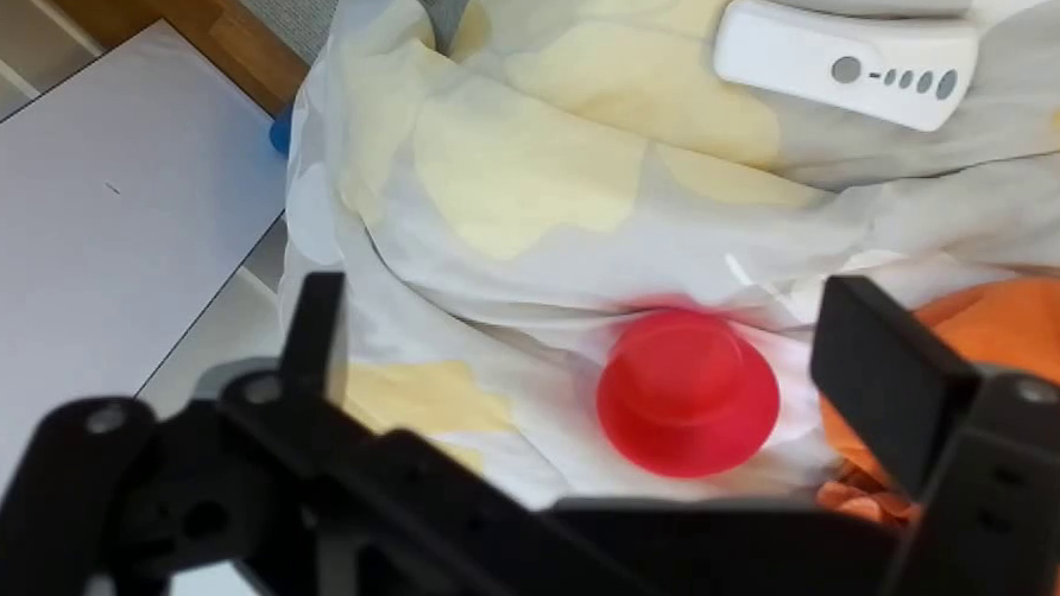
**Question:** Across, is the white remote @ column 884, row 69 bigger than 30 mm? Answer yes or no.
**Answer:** Yes.

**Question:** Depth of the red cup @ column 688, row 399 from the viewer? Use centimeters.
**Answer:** Approx. 61.3 cm.

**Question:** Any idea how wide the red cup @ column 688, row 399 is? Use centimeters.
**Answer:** Approx. 11.5 cm.

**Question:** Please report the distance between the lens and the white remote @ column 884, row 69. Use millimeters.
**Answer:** Approx. 479 mm.

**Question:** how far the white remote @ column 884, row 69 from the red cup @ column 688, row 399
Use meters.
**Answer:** Approx. 0.258 m.

